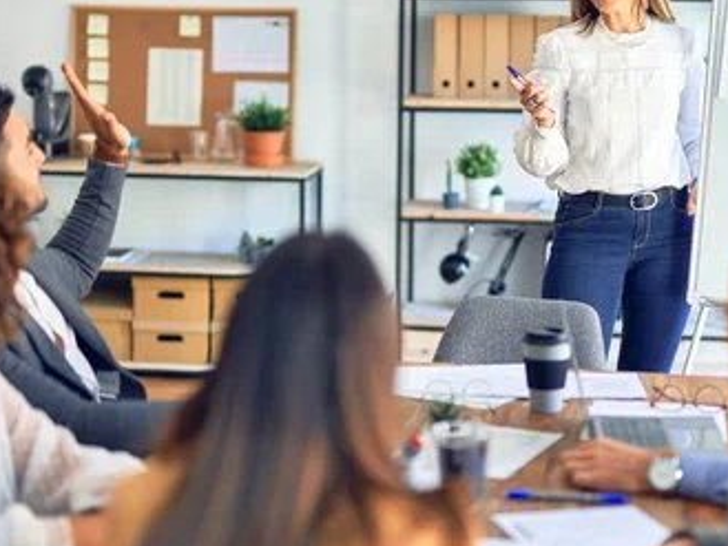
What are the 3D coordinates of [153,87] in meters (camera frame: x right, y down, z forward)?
(-0.76, -0.67, 5.97)

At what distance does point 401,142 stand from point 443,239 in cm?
45

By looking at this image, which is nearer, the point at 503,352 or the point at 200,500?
the point at 200,500

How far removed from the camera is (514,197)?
5.84 metres

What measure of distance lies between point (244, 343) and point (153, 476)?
17 cm

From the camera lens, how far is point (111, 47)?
235 inches

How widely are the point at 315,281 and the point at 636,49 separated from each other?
2.61 meters

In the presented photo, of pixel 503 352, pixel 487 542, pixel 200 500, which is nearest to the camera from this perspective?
pixel 200 500

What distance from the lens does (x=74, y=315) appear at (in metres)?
3.04

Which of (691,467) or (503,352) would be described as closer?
(691,467)

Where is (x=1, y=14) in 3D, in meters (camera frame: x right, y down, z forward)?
(-1.31, -0.93, 6.00)

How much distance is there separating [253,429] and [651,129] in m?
2.65

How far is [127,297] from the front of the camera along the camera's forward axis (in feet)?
19.2

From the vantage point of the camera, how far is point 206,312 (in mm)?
5689

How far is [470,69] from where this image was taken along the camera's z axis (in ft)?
18.2

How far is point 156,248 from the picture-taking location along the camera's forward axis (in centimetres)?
608

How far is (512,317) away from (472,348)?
0.35 feet

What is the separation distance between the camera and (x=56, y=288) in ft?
9.91

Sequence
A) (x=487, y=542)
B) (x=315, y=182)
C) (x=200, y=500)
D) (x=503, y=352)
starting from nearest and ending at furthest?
(x=200, y=500)
(x=487, y=542)
(x=503, y=352)
(x=315, y=182)

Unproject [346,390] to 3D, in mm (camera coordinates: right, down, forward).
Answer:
(-15, 101, 1415)

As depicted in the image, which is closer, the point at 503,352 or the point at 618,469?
the point at 618,469

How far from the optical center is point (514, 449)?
247cm

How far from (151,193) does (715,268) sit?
2690 mm
